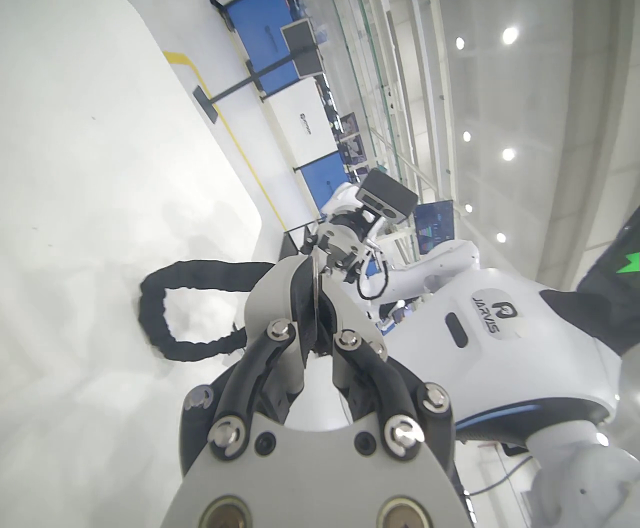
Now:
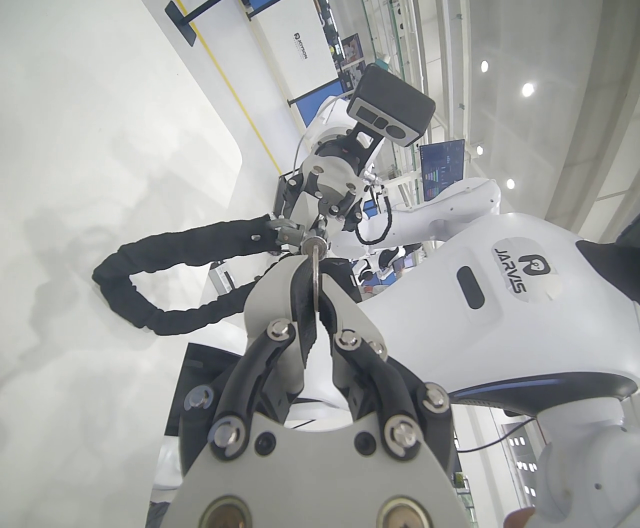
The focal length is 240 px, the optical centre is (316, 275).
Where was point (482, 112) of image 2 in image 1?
[467, 175]
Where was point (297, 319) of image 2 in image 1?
on the gripper
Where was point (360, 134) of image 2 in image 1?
[365, 211]
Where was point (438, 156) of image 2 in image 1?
[429, 214]
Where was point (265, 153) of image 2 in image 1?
[272, 211]
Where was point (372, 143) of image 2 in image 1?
[374, 219]
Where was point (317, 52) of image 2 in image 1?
[320, 129]
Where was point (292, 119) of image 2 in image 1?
[296, 183]
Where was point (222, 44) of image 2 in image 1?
[240, 122]
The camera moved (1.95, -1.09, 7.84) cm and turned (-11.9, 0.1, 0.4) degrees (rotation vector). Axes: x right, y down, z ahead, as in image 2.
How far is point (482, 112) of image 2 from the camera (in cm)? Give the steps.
In image 1: (467, 175)
Lens distortion: too large to triangulate
Depth by eye ≈ 429.1 cm
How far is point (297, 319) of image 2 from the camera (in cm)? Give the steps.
In image 1: it moves with the camera, so can't triangulate
Depth by eye ≈ 10.1 cm
